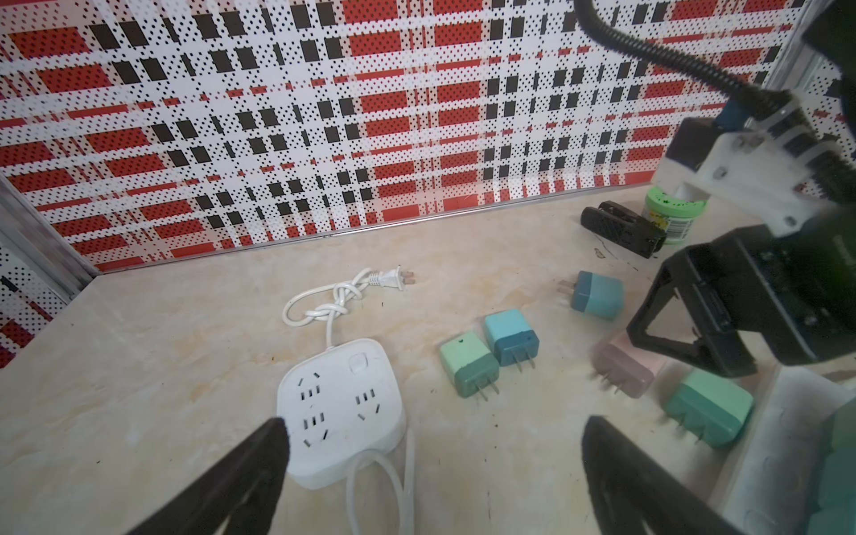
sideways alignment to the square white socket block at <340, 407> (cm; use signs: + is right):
-7.5
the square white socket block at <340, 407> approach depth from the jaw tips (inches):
4.3
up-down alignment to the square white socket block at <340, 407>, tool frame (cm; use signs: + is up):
-12.0
